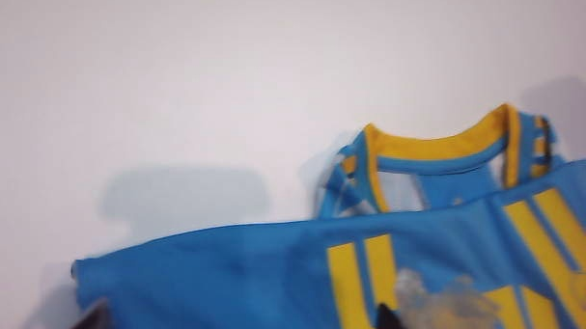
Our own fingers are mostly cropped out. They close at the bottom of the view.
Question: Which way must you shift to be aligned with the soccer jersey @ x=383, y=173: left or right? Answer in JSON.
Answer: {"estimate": "right"}

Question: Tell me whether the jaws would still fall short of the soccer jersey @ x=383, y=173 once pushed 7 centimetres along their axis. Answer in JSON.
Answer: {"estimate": true}

